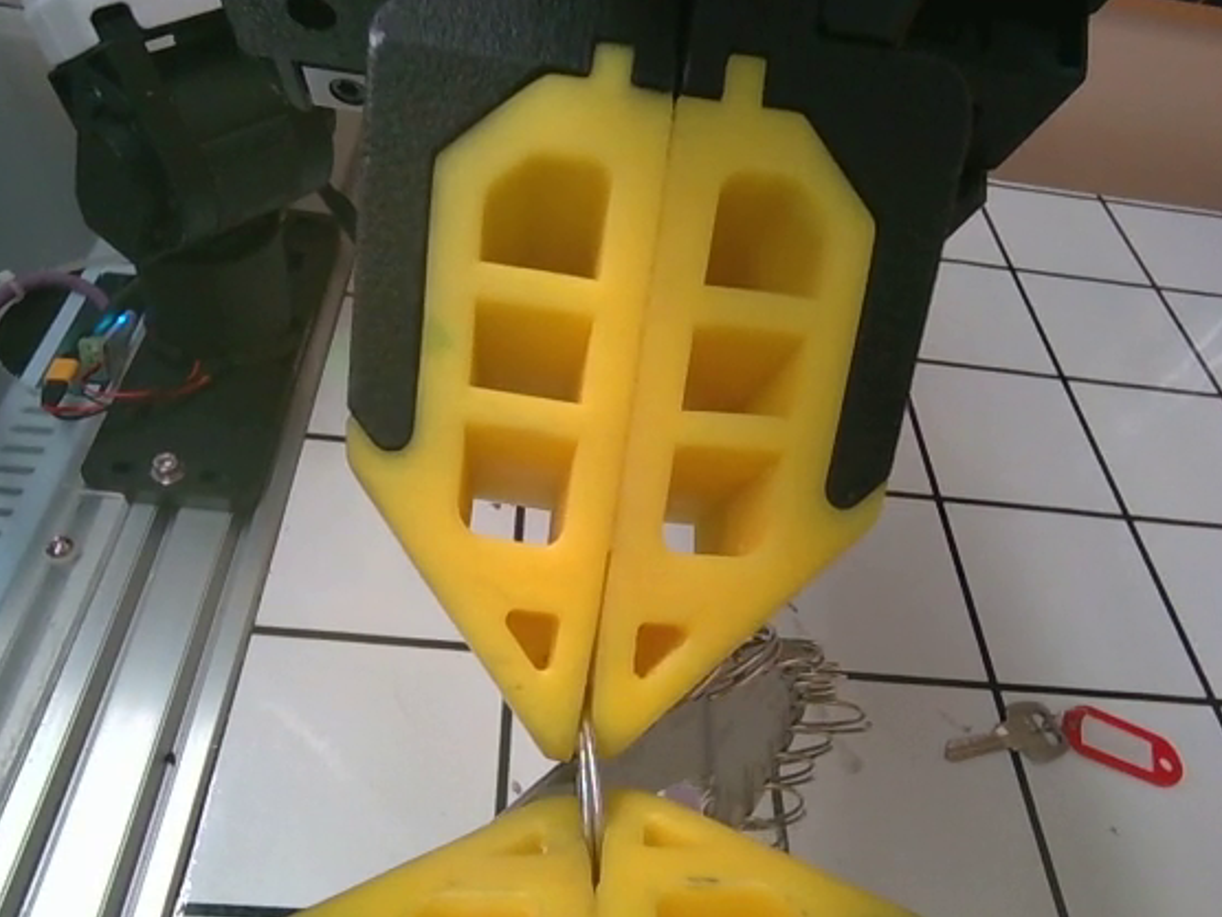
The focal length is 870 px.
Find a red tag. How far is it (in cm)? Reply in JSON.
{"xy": [1165, 768], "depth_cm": 34.4}
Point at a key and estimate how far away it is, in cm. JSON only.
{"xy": [1029, 731], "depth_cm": 34.5}
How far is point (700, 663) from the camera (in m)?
0.09
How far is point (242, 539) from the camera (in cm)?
35.1
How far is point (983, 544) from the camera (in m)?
0.40
